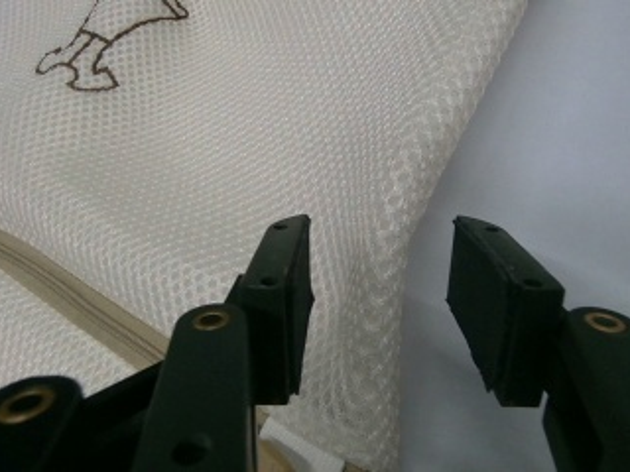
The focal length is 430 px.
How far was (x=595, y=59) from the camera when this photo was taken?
0.147 m

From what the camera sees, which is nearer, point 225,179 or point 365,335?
point 365,335

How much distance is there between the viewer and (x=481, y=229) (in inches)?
3.72

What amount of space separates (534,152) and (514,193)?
1.7 centimetres

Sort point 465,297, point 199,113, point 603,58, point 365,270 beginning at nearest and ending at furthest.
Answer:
point 465,297 → point 365,270 → point 603,58 → point 199,113

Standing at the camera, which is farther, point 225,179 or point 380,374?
point 225,179

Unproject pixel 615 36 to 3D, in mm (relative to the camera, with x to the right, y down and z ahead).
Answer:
(110, -73, 149)

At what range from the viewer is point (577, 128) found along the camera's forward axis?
137 millimetres

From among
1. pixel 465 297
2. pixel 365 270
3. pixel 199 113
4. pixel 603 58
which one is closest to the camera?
pixel 465 297

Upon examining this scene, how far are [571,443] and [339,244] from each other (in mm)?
89

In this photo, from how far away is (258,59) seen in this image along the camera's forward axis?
194 mm

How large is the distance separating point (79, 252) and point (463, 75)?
0.527 feet

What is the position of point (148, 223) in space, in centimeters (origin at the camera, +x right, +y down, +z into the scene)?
(-6.7, -0.5, 17.7)

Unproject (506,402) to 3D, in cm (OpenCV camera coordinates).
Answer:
(3.6, 3.1, 7.8)

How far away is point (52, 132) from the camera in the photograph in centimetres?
20.7

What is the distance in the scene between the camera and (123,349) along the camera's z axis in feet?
0.553

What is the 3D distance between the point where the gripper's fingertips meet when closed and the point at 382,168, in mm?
44

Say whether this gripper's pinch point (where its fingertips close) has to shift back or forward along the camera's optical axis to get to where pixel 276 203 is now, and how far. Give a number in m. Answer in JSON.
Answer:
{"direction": "forward", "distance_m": 0.056}

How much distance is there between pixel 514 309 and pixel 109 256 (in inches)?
6.07

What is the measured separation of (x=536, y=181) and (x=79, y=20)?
25.6 centimetres

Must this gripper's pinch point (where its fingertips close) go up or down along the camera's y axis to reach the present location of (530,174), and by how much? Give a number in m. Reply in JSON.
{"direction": "up", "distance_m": 0.029}

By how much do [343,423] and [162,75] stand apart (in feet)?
0.589

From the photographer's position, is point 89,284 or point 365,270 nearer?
point 365,270

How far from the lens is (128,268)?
169mm

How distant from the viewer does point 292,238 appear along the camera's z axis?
3.65 inches

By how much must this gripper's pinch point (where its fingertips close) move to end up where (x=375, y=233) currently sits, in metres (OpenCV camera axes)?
(0.000, -0.009, 0.006)

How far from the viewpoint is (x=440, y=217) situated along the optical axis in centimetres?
14.4
